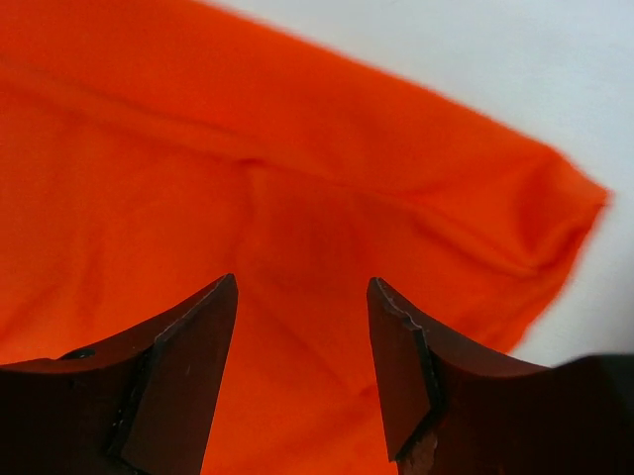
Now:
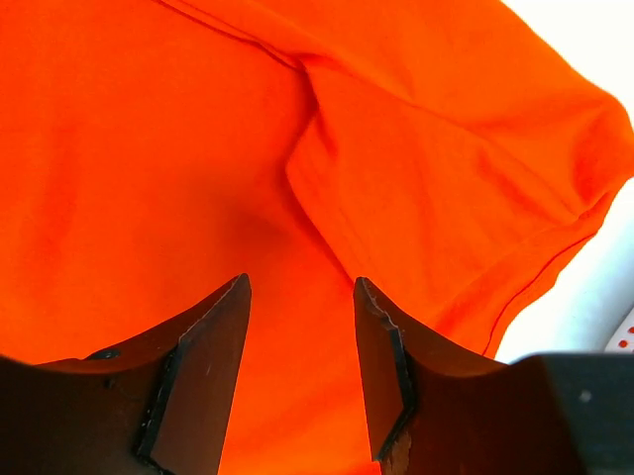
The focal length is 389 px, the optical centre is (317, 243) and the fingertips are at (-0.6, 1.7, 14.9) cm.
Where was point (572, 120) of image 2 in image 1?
[508, 174]
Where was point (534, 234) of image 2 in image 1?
[491, 289]
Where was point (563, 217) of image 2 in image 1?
[518, 272]
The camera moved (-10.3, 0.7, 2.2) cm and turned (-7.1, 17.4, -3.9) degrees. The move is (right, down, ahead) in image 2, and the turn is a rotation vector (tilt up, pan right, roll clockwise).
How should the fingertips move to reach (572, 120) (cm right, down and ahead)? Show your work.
Match in image 1: (508, 174)
Lens distortion: small
Without the rotation = (508, 174) rotated by (7.1, -17.4, 3.9) degrees = (385, 140)
Shift in x = 385 - 572 = -187 px
Pixels from centre = 385 - 317 = 68 px
Depth = (focal length × move right - pixels from centre × move ahead) / shift = (389 × (-10.3) - 68 × 2.2) / (-187) = (-4006.7 - 149.6) / (-187) = -4156.3 / (-187) = 22.2 cm
Right of the camera ≈ 14.7 cm
Down from the camera ≈ -7.1 cm
From the fingertips = (right, down, depth) - fingertips = (14.7, -7.1, 22.2) - (-0.6, 1.7, 14.9) = (15.3, -8.8, 7.3) cm
Is that point where the fingertips would close? no
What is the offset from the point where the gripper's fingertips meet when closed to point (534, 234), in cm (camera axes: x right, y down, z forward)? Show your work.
Match in image 1: (491, 289)
Lens distortion: small
Without the rotation = (491, 289) rotated by (7.1, -17.4, 3.9) degrees = (360, 245)
Shift in x = 360 - 534 = -174 px
Pixels from centre = 360 - 317 = 43 px
Depth = (focal length × move right - pixels from centre × move ahead) / shift = (389 × (-10.3) - 43 × 2.2) / (-174) = (-4006.7 - 94.6) / (-174) = -4101.3 / (-174) = 23.6 cm
Right of the camera = (x - centre x) × depth / focal length = (534 - 317) × 23.6 / 389 = 13.2 cm
Down from the camera = (y - centre y) × depth / focal length = (234 - 243) × 23.6 / 389 = -0.5 cm
From the fingertips = (right, down, depth) - fingertips = (13.2, -0.5, 23.6) - (-0.6, 1.7, 14.9) = (13.8, -2.2, 8.7) cm
Is that point where the fingertips would close? no
